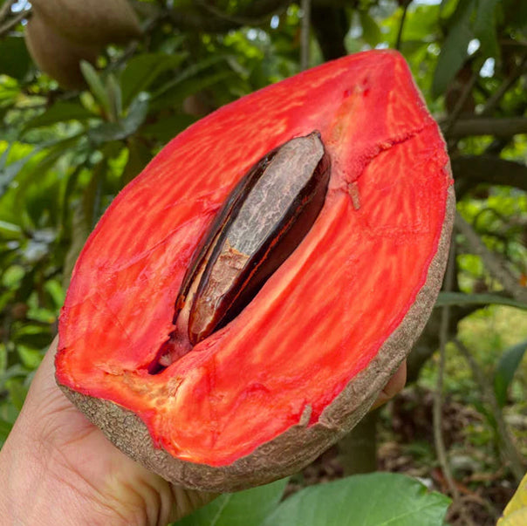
Query: Tell me how wide the large brown seed is. (in centimetres)
Result: 2.5
Query: Tell me how wide the halved mamey sapote is. (in centimetres)
Result: 9.7
Query: I'm curious how long the large brown seed is. (in centimetres)
Result: 7.5
Query: how far the halved mamey sapote at [300, 303] from the large brown seed at [254, 233]
(in centimetres)
Result: 2.9
Query: In this picture, how far from the camera is the large brown seed? (in centimetres)
Result: 29.1
